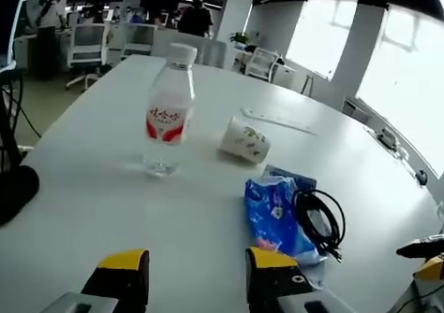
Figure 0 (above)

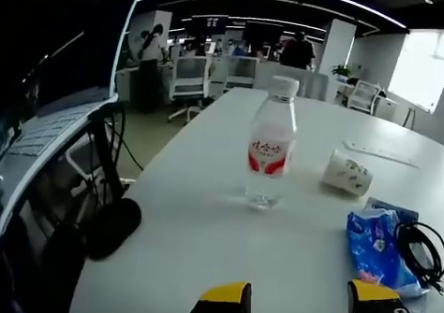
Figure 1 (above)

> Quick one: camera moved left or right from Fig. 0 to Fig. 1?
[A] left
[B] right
A
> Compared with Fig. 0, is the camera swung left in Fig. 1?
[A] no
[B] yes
B
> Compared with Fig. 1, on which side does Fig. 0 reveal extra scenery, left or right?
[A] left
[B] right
B
